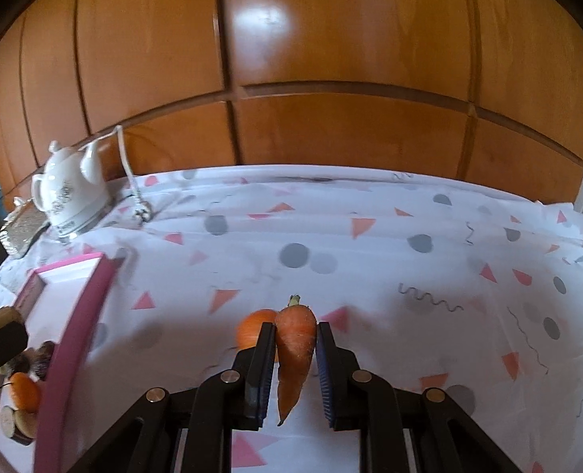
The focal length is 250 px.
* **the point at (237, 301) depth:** 20.5 cm
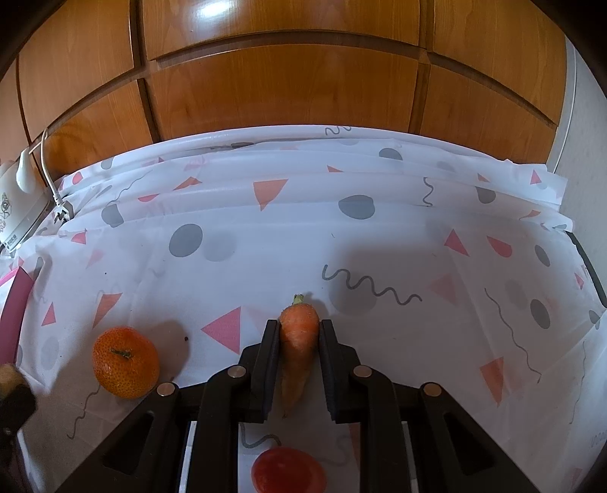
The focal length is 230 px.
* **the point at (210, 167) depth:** 23.5 cm
